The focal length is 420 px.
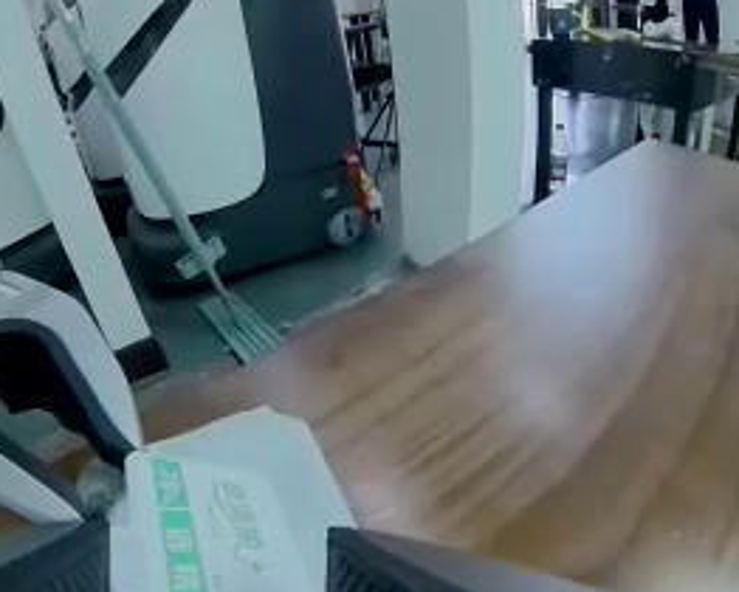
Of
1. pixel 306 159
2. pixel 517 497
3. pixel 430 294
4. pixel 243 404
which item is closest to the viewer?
pixel 517 497

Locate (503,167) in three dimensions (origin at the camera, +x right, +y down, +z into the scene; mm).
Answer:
(326, -301, 1041)

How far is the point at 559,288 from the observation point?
346 mm

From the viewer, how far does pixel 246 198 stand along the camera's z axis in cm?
110.5

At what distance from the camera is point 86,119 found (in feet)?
4.275

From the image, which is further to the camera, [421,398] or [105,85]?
[105,85]

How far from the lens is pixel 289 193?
116.6cm

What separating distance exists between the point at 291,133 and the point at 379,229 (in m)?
0.468

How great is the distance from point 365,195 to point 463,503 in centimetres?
118.0

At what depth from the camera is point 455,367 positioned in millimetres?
277

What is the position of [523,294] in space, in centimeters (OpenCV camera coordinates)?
(11.9, -0.2, 34.1)

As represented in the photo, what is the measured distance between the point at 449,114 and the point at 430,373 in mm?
822

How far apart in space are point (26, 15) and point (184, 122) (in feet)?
1.572

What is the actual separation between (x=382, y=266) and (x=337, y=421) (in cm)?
104.4

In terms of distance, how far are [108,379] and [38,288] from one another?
0.187 feet

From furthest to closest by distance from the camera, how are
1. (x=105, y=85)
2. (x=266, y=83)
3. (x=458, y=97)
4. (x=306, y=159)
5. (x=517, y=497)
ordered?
(x=306, y=159), (x=266, y=83), (x=458, y=97), (x=105, y=85), (x=517, y=497)

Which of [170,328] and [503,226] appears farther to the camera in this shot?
[170,328]

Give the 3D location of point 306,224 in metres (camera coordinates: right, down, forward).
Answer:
(-0.178, -0.211, 1.232)

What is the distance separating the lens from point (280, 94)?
104.9 centimetres

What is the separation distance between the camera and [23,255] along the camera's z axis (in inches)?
41.48

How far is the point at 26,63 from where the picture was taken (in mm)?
504

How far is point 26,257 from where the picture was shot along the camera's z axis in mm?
1061

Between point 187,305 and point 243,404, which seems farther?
point 187,305
